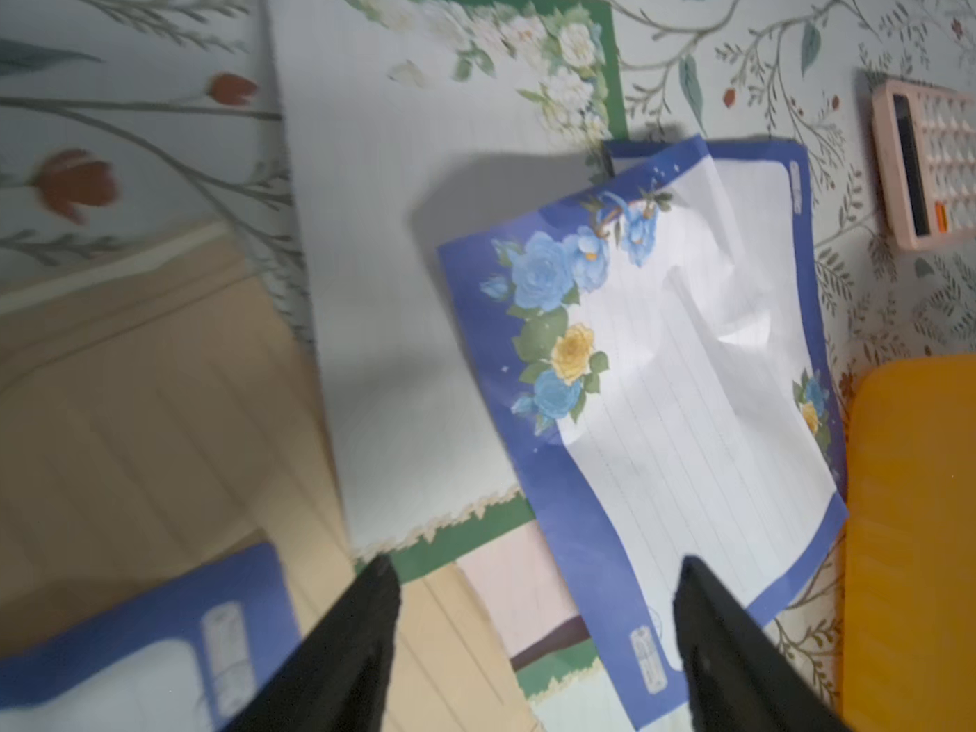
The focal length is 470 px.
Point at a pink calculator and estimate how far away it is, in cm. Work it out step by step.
Pixel: (933, 165)
Opposite edges: (920, 83), (948, 243)
Apparent size = √((948 − 920)² + (243 − 83)²) = 162 px
Physical size ≈ 8.7 cm
Depth = focal length × physical size / apparent size = 470 × 8.7 / 162 = 25.2 cm
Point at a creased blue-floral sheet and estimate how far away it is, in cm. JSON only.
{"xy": [662, 367], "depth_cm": 18.4}
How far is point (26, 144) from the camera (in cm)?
10.6
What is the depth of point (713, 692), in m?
0.08
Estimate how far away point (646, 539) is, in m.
0.17
